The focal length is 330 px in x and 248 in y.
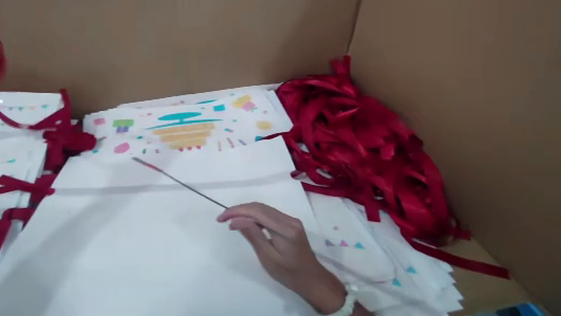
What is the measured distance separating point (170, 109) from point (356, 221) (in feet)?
1.56

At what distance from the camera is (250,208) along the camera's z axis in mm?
357

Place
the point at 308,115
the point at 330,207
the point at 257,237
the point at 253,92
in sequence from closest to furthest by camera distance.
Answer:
the point at 257,237, the point at 330,207, the point at 308,115, the point at 253,92

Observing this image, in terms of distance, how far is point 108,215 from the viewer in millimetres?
485

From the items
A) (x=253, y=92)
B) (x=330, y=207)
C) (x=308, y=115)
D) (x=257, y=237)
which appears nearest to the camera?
(x=257, y=237)

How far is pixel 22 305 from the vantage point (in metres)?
0.39

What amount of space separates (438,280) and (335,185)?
0.649 feet

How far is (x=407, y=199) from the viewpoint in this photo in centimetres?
54.2

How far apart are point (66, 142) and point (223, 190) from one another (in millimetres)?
313

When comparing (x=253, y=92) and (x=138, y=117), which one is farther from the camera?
(x=253, y=92)

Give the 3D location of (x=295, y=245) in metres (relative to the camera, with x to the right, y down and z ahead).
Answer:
(0.011, 0.106, 0.349)

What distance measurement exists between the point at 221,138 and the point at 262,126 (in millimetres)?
90

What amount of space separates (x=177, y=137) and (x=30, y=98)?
29.1cm

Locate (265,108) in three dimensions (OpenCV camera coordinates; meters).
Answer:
(-0.033, -0.145, 0.717)

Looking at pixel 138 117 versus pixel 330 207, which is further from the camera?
pixel 138 117

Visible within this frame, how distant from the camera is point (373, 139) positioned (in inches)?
24.47

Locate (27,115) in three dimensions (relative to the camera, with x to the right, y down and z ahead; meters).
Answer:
(-0.456, -0.097, 0.535)

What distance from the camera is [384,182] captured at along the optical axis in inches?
22.81

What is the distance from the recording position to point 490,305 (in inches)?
20.14

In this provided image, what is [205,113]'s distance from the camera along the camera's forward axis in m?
0.72

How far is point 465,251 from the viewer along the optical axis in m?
0.57

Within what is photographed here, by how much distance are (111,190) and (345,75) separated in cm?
57.2
